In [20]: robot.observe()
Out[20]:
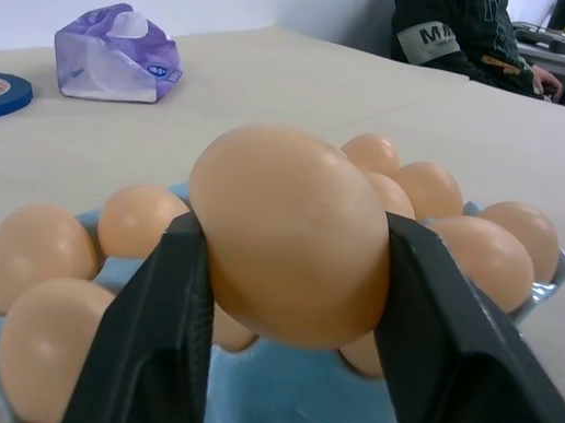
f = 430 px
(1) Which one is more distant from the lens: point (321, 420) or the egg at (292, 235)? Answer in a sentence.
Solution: The more distant is point (321, 420).
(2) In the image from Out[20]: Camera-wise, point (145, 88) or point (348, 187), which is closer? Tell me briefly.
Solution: point (348, 187)
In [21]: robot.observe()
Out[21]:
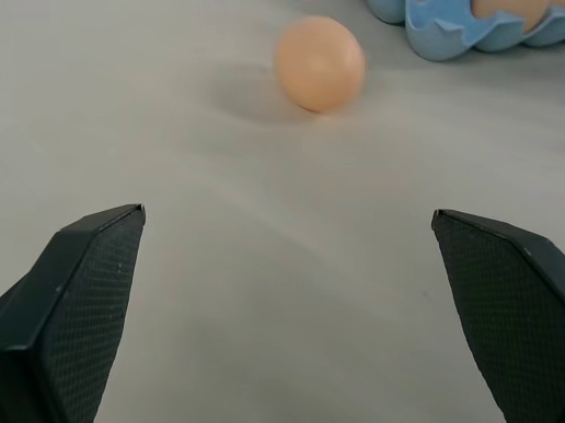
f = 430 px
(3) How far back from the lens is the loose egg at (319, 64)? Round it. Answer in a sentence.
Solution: It's 0.18 m away.
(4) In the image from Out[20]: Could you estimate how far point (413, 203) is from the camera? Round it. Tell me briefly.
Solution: Around 0.24 m.
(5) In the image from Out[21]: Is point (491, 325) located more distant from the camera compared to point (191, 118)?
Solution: no
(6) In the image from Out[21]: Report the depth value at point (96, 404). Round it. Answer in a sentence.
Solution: The depth is 0.07 m.
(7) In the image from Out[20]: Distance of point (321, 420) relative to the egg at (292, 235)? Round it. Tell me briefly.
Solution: Just about 0.09 m.
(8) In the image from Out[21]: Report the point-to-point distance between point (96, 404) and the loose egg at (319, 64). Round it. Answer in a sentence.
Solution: I get 0.16 m.
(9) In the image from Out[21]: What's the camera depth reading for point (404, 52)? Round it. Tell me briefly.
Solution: Around 0.27 m.
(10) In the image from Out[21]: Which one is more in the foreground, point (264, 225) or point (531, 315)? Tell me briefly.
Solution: Looks like point (531, 315).
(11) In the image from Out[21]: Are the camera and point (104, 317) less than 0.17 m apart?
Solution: yes
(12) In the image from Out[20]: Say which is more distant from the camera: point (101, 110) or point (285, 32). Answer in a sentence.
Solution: Point (285, 32) is further away.
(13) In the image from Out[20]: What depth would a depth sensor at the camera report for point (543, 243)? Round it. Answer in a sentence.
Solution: Point (543, 243) sits about 0.20 m away.
